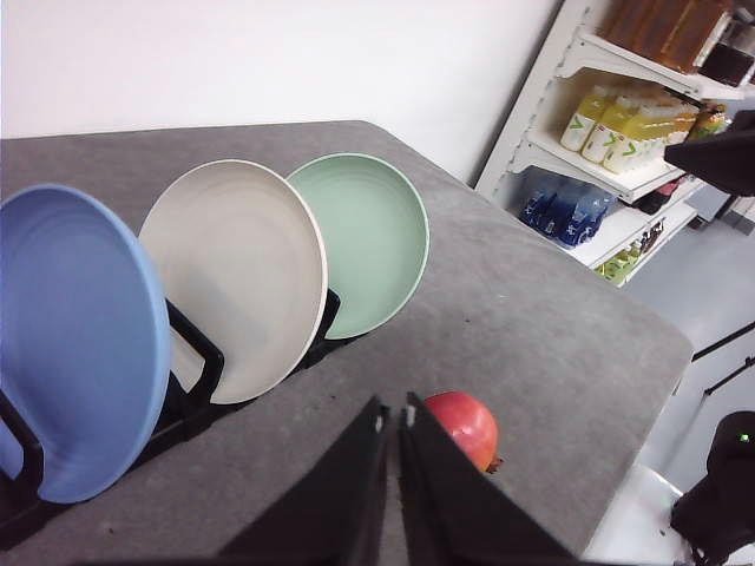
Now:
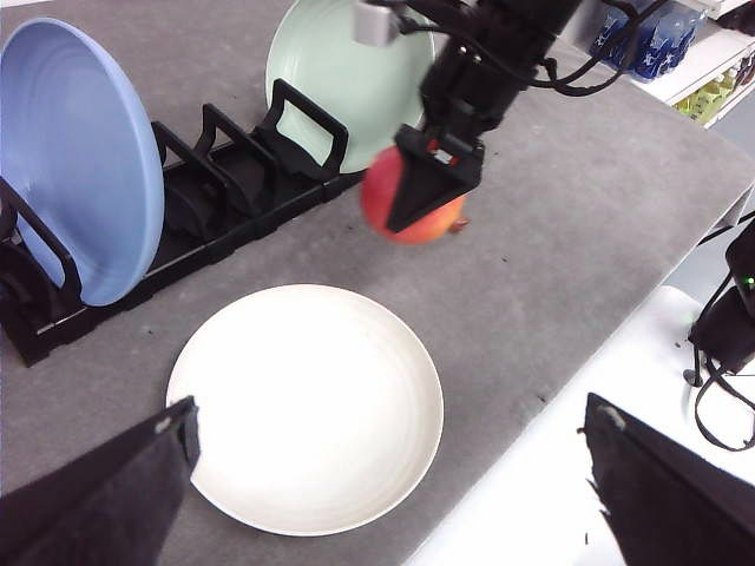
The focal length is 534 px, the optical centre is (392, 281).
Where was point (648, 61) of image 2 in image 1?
[570, 231]
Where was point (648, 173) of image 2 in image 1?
[603, 346]
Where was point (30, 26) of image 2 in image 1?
[38, 190]
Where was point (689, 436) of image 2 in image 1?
out of view
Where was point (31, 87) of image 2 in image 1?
[17, 246]
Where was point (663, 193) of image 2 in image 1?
[620, 367]
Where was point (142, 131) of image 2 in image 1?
[160, 314]
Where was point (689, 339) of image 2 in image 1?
[672, 525]
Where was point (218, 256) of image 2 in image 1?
[194, 432]
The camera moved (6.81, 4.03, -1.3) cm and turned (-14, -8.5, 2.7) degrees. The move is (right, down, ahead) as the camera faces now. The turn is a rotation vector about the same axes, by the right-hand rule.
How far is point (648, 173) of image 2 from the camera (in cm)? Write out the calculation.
In image 1: (603, 346)
Lens distortion: small
Corrected for the turn = (603, 346) rotated by (14, 8.5, -2.7) degrees = (702, 202)
Parallax in x = 702 - 648 = 54 px
Pixels from centre = 702 - 392 = 310 px
Depth = (focal length · move right - pixels from centre · move ahead) / parallax = (534 · 6.81 - 310 · (-1.3)) / 54 = (3636.54 - (-403)) / 54 = 4039.54 / 54 = 74.8 cm
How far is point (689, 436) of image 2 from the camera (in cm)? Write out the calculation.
In image 1: out of view, so can't triangulate
Depth ≈ 47.8 cm
